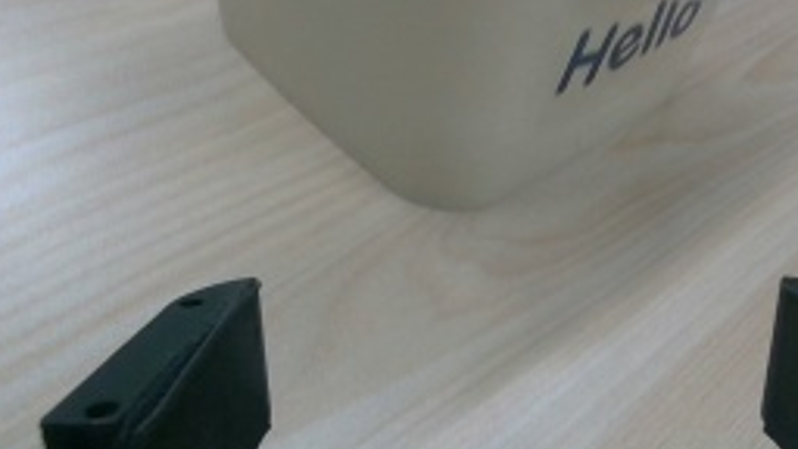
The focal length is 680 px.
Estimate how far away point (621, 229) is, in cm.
22.4
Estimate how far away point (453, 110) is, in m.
0.185
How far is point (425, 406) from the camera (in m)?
0.173
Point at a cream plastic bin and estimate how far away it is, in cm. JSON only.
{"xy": [450, 23], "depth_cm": 16.5}
